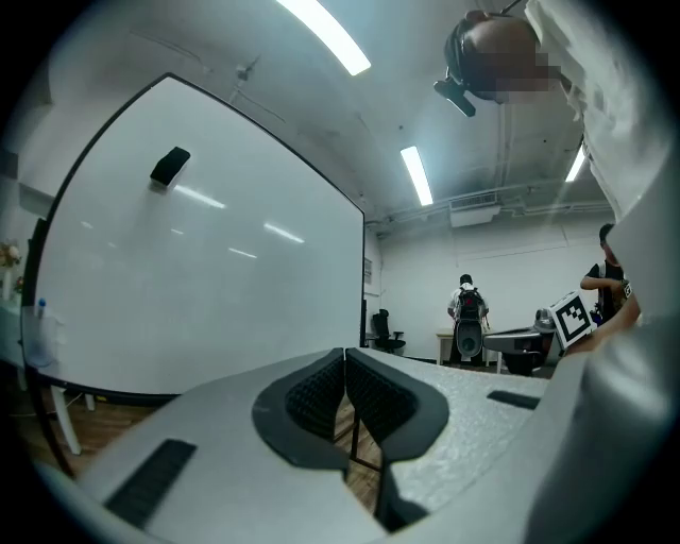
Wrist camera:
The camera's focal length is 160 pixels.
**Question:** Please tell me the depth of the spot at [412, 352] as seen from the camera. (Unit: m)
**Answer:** I'd say 3.255 metres.

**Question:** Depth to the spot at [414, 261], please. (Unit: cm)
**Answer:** 377.3 centimetres.

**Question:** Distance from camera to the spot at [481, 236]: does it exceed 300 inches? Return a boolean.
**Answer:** False

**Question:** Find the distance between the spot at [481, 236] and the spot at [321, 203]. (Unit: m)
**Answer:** It comes to 3.924 metres.

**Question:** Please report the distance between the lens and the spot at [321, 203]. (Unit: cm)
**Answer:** Approximately 75.1 centimetres.

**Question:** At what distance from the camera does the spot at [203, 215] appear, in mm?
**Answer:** Its depth is about 338 millimetres.

